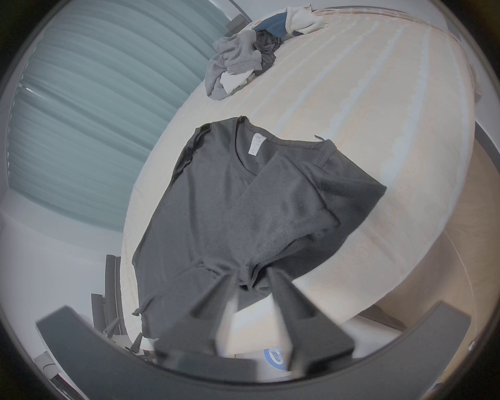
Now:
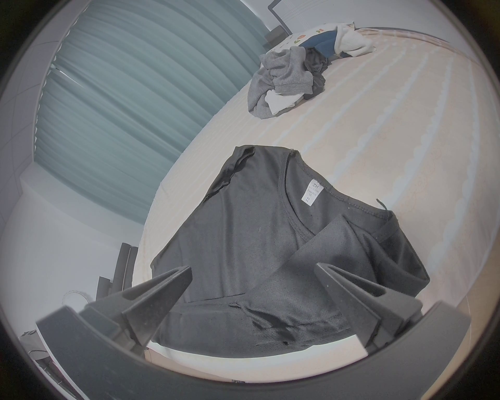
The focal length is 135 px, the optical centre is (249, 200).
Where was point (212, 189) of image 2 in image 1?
[176, 170]
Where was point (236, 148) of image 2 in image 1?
[196, 129]
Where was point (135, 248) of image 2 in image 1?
[119, 257]
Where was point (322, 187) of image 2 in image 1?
[264, 138]
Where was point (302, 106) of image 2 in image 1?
[254, 81]
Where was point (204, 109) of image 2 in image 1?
[171, 105]
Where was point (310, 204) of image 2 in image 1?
[255, 154]
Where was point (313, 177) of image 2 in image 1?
[256, 131]
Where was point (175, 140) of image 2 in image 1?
[146, 140]
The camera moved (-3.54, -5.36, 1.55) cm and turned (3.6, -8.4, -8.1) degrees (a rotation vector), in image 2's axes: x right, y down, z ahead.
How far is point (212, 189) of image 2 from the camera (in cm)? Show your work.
Same point in image 1: (176, 170)
Lens distortion: too large to triangulate
Depth by eye ≈ 34.7 cm
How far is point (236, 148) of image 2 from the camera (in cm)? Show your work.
Same point in image 1: (196, 129)
Lens distortion: too large to triangulate
Depth by eye ≈ 36.5 cm
